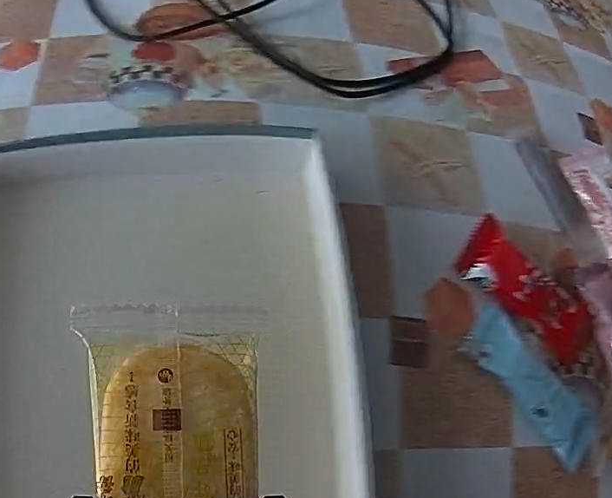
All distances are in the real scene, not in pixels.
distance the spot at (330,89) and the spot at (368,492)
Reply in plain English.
Close to 0.220 m.

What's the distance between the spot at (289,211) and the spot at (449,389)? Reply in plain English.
About 0.120 m apart.

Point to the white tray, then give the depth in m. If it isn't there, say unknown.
(103,239), 0.247 m

